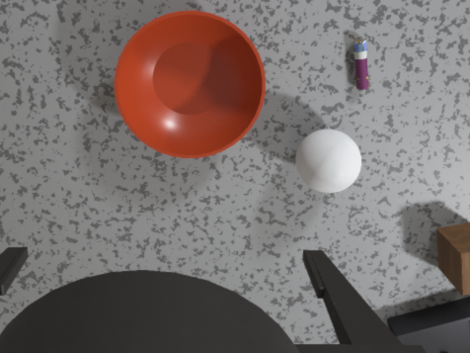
<question>what in-plane offset gets the end effector aligned with the battery in the wrist cam view
No need to be exact.</question>
<answer>Shift 156 millimetres right and 25 millimetres up.</answer>
<question>Question for the scene: gripper goes 100 millimetres ahead in its facing direction — is the block still beyond it?</question>
<answer>Yes.</answer>
<question>What side-to-side motion aligns the claw with the ball? No need to be exact.</question>
<answer>121 millimetres right, approximately.</answer>
<question>Lateral offset direction of the block relative to the TCP: left or right?</question>
<answer>The answer is right.</answer>
<question>Depth of the ball from the viewer? No need to be exact.</question>
<answer>About 381 millimetres from the camera.</answer>
<question>The bowl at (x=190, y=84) — how much sideways and how much up or down to line up? No need to be exact.</question>
<answer>Translate 5 millimetres right and 7 millimetres up.</answer>
